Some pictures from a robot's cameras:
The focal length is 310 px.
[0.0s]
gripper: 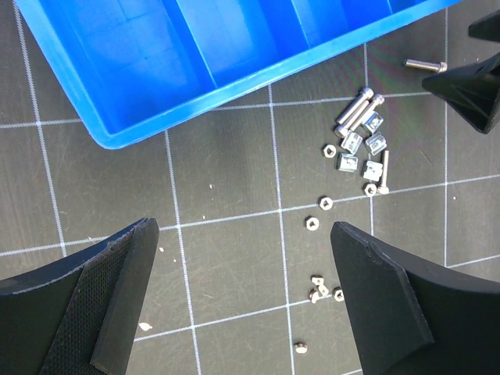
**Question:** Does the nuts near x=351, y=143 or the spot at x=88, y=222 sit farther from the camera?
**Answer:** the nuts near x=351, y=143

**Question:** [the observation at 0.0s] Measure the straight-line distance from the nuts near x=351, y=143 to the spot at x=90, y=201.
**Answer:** 0.264 metres

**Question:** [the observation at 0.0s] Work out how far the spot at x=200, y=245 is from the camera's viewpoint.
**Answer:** 0.307 metres

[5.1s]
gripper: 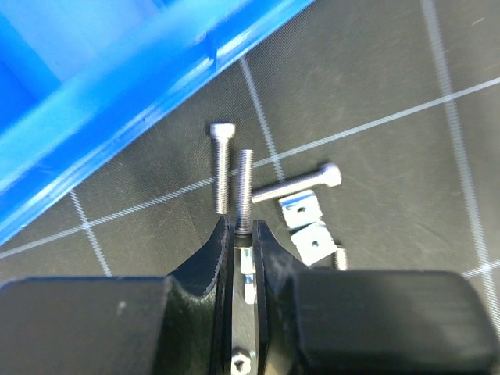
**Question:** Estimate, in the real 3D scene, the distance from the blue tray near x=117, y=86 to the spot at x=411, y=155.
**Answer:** 0.160 metres

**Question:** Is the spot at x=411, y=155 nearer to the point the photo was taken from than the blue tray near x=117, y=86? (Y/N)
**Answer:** N

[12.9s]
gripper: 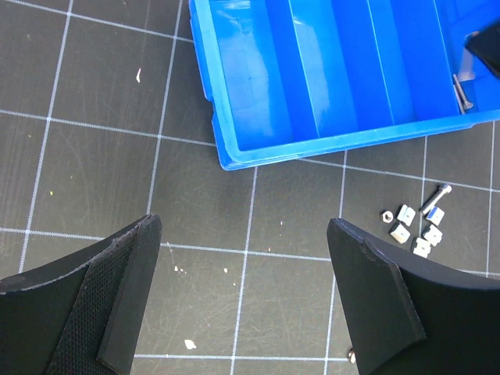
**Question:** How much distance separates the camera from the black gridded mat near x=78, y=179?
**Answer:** 0.294 metres

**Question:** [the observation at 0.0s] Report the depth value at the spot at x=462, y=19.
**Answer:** 0.345 metres

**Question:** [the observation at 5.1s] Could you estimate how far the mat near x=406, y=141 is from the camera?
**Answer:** 0.173 metres

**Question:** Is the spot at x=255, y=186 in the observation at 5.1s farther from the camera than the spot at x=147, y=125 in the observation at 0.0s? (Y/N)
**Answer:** N

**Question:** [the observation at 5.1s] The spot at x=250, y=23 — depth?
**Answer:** 0.134 metres

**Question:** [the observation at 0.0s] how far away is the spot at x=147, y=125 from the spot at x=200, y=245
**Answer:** 0.145 metres

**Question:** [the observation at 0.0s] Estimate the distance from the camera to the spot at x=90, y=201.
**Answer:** 0.277 metres

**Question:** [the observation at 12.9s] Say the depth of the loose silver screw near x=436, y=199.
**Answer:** 0.374 metres

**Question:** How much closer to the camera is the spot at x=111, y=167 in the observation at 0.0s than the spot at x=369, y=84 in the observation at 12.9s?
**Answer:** 0.046 metres

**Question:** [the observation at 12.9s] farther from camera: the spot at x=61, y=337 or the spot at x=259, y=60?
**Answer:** the spot at x=259, y=60

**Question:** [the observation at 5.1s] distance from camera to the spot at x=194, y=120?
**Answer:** 0.163 metres

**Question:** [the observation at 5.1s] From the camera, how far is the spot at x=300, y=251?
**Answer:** 0.173 metres

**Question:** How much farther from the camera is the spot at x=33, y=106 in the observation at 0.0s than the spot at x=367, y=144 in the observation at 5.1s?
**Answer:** 0.085 metres

